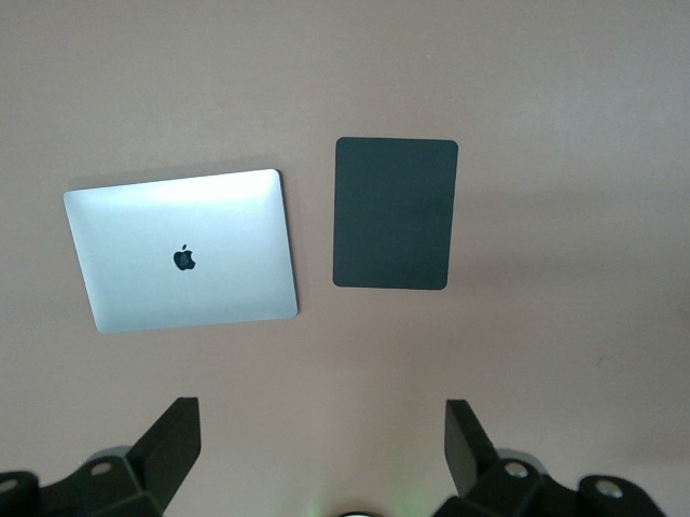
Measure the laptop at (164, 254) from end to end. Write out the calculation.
Real size ≈ 30.7 cm
Endpoints: (79, 264), (288, 242)
Apparent size = √((288 - 79)² + (264 - 242)²) = 210 px
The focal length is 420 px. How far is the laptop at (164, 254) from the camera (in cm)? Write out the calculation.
Distance = focal length · real size / apparent size = 420 · 30.7 / 210 = 61.4 cm
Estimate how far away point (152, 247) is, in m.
0.591
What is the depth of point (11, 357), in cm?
63.9
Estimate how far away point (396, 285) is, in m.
0.607
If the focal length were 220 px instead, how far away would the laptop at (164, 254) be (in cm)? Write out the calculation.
Distance = focal length · real size / apparent size = 220 · 30.7 / 210 = 32.2 cm
